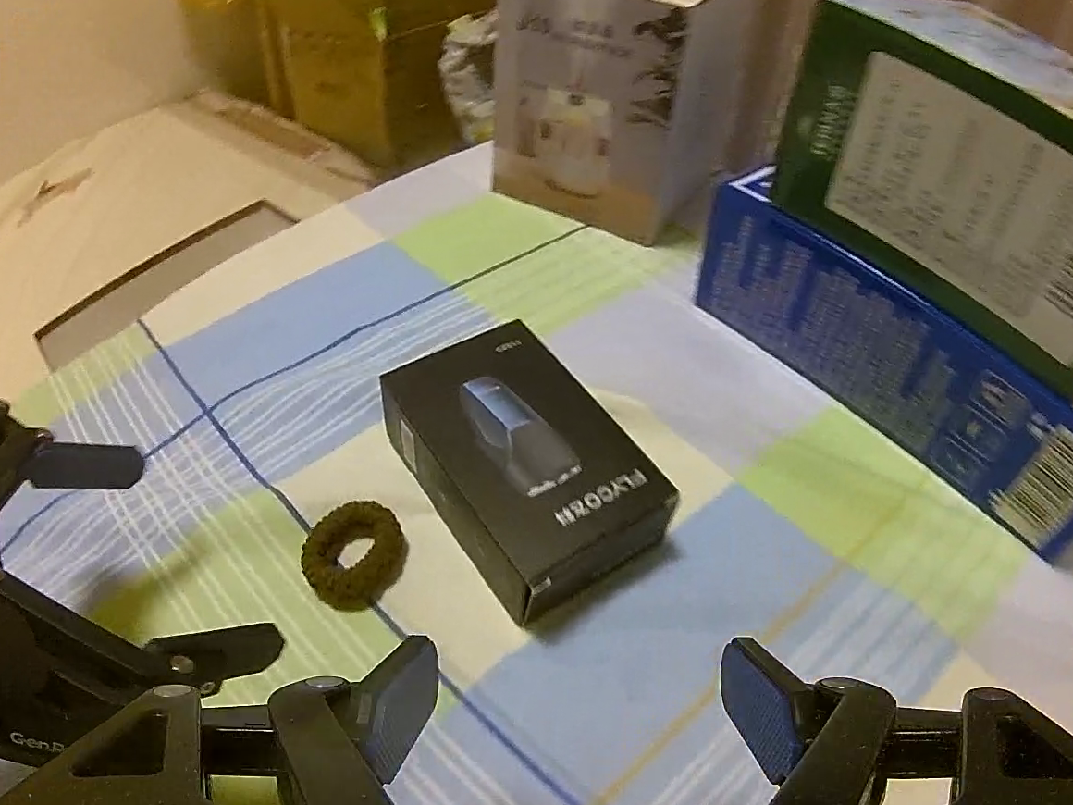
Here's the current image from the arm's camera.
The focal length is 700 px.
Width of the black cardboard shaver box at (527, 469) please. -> Approximately 84 mm.
